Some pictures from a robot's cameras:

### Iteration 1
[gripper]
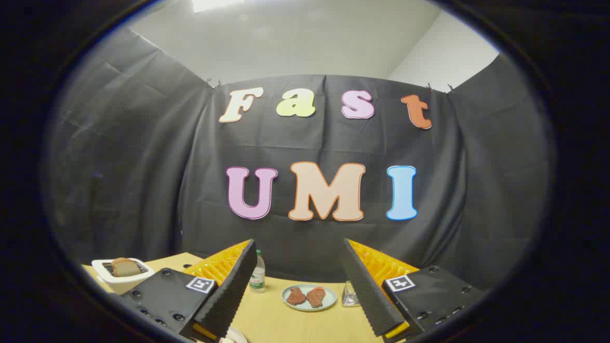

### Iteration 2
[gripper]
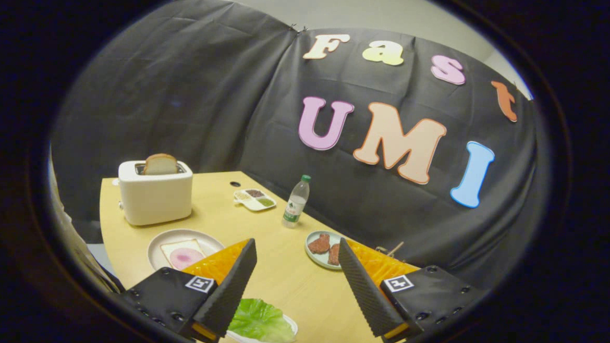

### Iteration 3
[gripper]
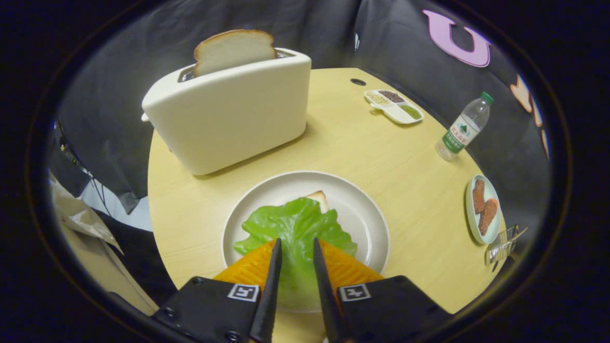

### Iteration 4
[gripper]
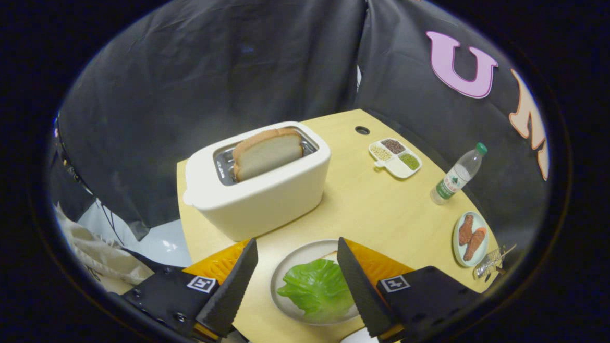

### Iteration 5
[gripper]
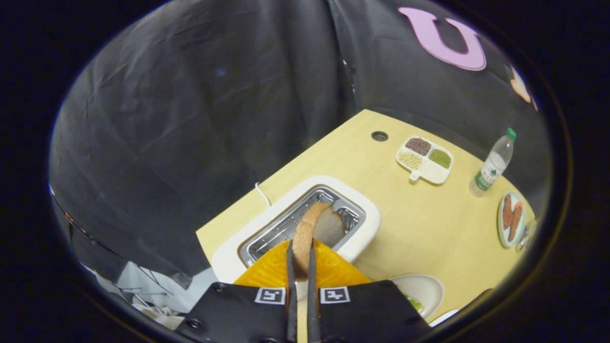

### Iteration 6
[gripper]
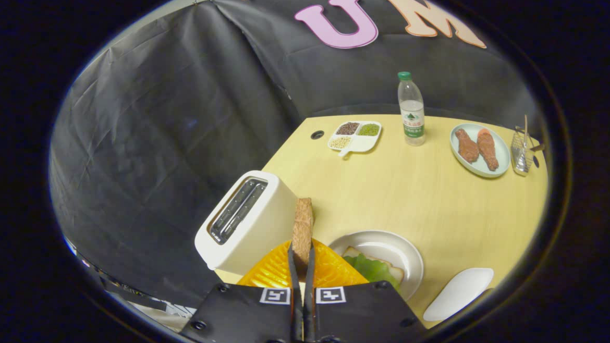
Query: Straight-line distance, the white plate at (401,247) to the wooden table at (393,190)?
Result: 15.5 centimetres
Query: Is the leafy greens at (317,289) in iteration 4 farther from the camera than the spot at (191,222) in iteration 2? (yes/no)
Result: no
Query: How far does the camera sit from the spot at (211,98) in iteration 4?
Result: 56.2 centimetres
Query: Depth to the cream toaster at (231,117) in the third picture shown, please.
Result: 17.5 centimetres
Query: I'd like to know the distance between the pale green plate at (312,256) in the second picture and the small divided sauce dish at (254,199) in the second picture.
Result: 37.9 centimetres
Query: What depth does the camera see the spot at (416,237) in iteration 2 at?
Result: 58.7 centimetres
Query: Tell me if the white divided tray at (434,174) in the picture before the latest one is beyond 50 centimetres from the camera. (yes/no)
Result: no
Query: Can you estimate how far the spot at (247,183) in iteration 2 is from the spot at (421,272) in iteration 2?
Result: 92.2 centimetres
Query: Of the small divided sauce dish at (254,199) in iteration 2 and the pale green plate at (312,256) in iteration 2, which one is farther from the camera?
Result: the small divided sauce dish
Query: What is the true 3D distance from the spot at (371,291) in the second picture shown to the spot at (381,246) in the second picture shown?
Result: 77.1 centimetres
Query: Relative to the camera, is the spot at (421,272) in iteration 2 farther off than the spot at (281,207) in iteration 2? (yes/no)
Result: no
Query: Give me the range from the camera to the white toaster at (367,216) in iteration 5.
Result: 16.8 centimetres
